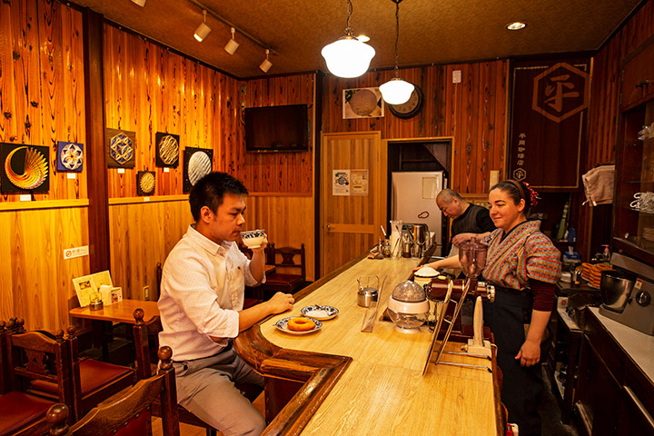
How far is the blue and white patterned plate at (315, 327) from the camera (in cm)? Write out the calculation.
Edges: (274, 324), (322, 326)
Actual size ≈ 20.1 cm
Size in pixels = √((322 − 274)² + (326 − 324)²) = 48 px
Focal length ≈ 390 px
Distance = focal length × actual size ÷ size in pixels = 390 × 20.1 ÷ 48 = 163.3 cm
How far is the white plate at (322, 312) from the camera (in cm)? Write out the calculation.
Edges: (300, 311), (338, 314)
Actual size ≈ 17.6 cm
Size in pixels = √((338 − 300)² + (314 − 311)²) = 38 px
Distance = focal length × actual size ÷ size in pixels = 390 × 17.6 ÷ 38 = 180.6 cm
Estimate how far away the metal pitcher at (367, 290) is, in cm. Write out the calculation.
Edges: (367, 275), (367, 308)
Actual size ≈ 16.2 cm
Size in pixels = 308 − 275 = 33 px
Distance = focal length × actual size ÷ size in pixels = 390 × 16.2 ÷ 33 = 191.5 cm
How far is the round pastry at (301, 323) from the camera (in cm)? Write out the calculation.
Edges: (286, 324), (315, 324)
Actual size ≈ 12.1 cm
Size in pixels = 315 − 286 = 29 px
Distance = focal length × actual size ÷ size in pixels = 390 × 12.1 ÷ 29 = 162.7 cm
